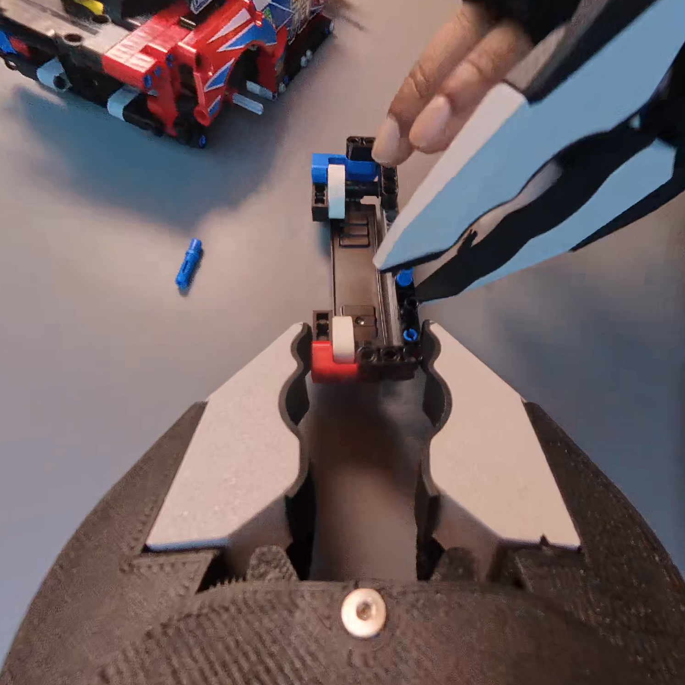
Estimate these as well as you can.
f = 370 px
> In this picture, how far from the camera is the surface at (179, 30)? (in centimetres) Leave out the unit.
16.8
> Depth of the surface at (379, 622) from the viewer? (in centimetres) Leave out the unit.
4.8
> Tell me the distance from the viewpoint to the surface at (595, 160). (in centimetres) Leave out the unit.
12.5
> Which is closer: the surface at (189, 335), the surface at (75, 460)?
surface at (75, 460)
